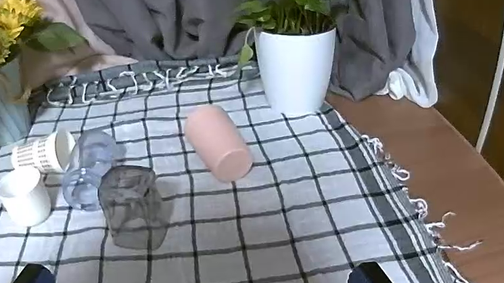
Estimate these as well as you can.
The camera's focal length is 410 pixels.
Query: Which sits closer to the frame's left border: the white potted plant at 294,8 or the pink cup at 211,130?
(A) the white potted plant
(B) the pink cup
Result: (B)
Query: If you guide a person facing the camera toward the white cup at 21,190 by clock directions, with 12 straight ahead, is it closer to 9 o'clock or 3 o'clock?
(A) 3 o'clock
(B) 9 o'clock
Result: (A)
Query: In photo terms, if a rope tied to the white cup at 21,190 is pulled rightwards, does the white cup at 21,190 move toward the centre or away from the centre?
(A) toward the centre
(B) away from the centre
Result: (A)
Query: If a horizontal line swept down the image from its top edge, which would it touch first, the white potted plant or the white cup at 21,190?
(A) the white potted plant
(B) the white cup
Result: (A)
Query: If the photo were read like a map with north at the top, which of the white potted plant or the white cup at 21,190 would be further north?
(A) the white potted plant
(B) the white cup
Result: (A)
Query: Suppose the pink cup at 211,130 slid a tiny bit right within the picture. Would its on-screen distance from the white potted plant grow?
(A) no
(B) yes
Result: (A)
